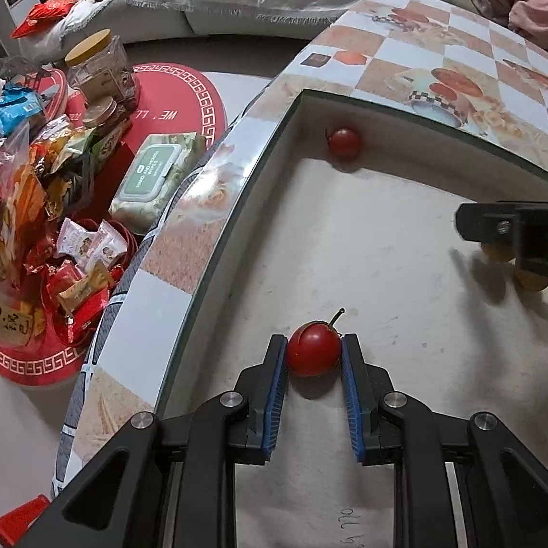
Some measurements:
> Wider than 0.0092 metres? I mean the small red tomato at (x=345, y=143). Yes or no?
yes
